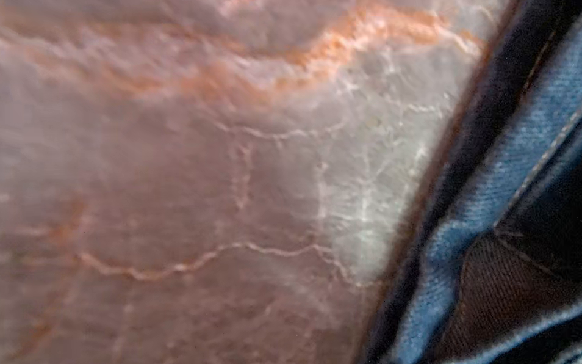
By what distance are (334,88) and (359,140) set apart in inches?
0.42

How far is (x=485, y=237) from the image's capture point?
8.8cm

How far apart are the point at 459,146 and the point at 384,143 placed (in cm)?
1.9

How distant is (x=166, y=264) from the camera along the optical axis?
7.5 centimetres

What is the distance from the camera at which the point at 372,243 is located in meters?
0.09

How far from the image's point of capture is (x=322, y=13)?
74 millimetres

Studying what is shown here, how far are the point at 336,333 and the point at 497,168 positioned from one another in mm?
49

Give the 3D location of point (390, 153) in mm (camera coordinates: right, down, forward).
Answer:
(21, -6, 84)

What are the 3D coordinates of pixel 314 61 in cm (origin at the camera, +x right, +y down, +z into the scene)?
(0.5, -2.0, 7.5)

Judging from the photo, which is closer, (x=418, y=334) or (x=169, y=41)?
(x=169, y=41)

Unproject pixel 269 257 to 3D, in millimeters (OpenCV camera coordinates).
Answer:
(-3, 13, 81)

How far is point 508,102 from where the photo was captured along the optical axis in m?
0.09

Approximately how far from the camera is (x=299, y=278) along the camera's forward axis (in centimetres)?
8.4

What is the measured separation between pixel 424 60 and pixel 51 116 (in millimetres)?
63

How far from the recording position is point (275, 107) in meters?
0.07

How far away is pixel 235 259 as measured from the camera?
7.9 centimetres

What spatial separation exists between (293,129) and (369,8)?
25 millimetres

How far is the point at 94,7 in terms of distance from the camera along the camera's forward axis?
6.4 centimetres

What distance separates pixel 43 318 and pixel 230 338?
28mm
